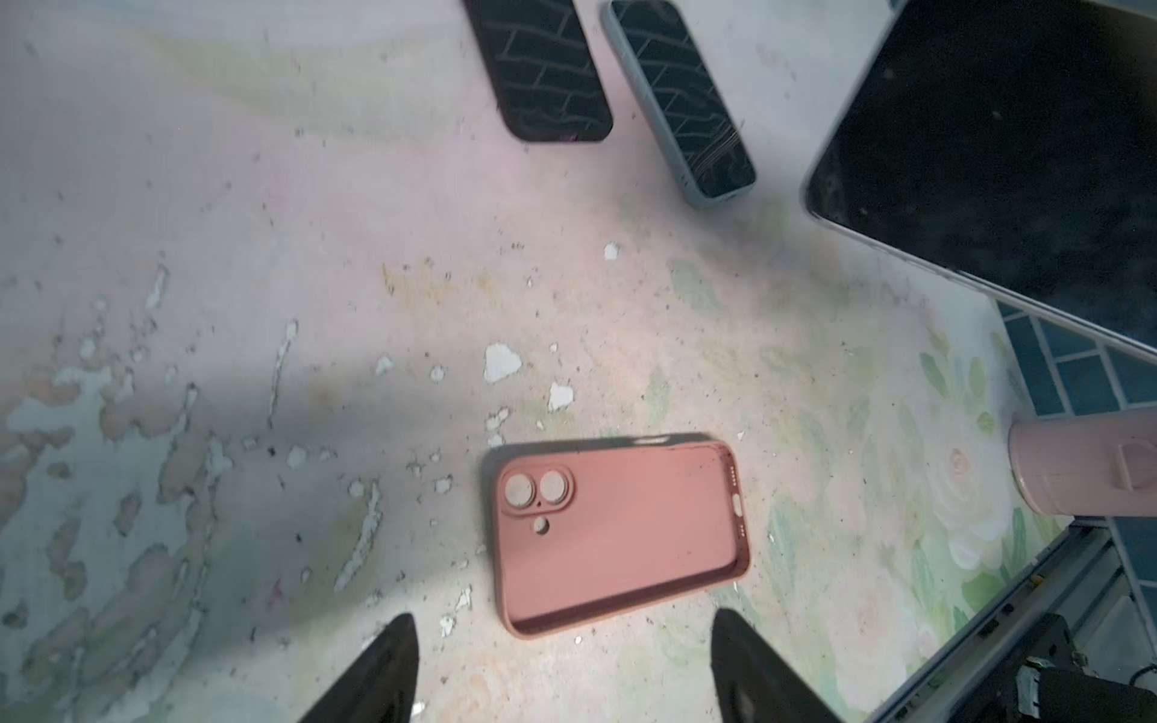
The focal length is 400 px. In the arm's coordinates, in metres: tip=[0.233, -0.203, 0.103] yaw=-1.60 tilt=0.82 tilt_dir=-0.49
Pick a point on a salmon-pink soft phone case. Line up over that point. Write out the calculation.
Salmon-pink soft phone case: at (620, 531)
Going straight down, the gripper lands at: (464, 573)
Error right in the image ≈ 0.080 m
Error up in the image ≈ 0.014 m
Image right, in the arm's axes = (cos(yaw), sin(yaw)) = (cos(-1.60), sin(-1.60)) = (-0.029, -1.000)
Image up, in the arm's axes = (-sin(yaw), cos(yaw)) = (1.000, -0.029)
Move = error right × image right + error up × image up = 0.080 × (-0.029, -1.000) + 0.014 × (1.000, -0.029) = (0.012, -0.080) m
Target = tip + move = (0.233, -0.203) + (0.012, -0.080) = (0.245, -0.283) m
Distance to move = √(0.012² + (-0.080)²) = 0.081 m
Lined up before moving (within 0.02 m)? 0.081 ≥ 0.02, so no
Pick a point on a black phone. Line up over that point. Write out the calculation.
Black phone: at (532, 41)
Going straight down, the gripper lands at: (464, 573)
Error right in the image ≈ 0.021 m
Error up in the image ≈ 0.279 m
Image right, in the arm's axes = (cos(yaw), sin(yaw)) = (cos(-1.60), sin(-1.60)) = (-0.029, -1.000)
Image up, in the arm's axes = (-sin(yaw), cos(yaw)) = (1.000, -0.029)
Move = error right × image right + error up × image up = 0.021 × (-0.029, -1.000) + 0.279 × (1.000, -0.029) = (0.278, -0.029) m
Target = tip + move = (0.233, -0.203) + (0.278, -0.029) = (0.511, -0.232) m
Distance to move = √(0.278² + (-0.029)²) = 0.280 m
Lined up before moving (within 0.02 m)? 0.280 ≥ 0.02, so no
